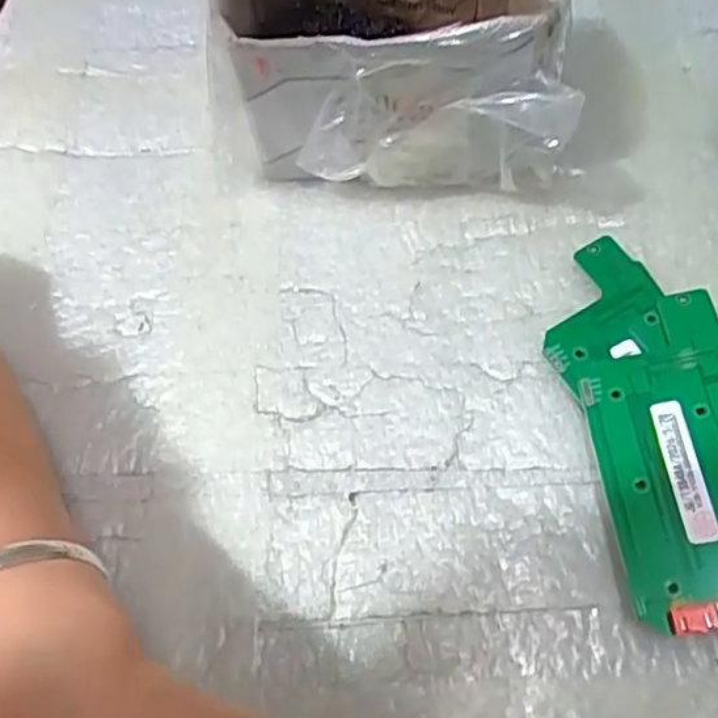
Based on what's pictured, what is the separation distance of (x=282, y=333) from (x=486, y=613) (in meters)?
0.126

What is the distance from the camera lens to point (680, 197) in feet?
1.081

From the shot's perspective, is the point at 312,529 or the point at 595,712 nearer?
the point at 595,712

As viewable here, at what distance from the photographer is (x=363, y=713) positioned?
24.9cm

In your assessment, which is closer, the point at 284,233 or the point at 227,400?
the point at 227,400

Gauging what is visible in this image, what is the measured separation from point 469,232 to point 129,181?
0.491 ft

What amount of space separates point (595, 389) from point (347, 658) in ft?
0.412

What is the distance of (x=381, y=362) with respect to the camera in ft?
0.982

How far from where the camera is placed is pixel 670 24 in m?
0.373

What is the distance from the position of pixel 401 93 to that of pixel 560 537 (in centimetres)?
17.1

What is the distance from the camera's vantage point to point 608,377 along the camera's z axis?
0.286 m

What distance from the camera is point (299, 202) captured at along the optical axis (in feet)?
1.104

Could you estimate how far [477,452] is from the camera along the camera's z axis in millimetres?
285

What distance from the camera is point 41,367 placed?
0.980 ft

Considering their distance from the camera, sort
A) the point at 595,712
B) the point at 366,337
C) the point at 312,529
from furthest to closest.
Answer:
the point at 366,337
the point at 312,529
the point at 595,712

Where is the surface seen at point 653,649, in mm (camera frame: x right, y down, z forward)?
(94, 93, 254)

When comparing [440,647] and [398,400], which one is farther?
[398,400]

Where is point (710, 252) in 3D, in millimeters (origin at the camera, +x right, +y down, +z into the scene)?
(146, -44, 318)

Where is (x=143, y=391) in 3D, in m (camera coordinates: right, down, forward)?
(-0.081, 0.012, 0.299)

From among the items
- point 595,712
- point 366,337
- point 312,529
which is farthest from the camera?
point 366,337

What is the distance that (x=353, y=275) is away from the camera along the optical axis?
0.318 m

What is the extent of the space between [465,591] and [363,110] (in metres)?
0.180

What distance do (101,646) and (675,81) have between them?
1.099 ft
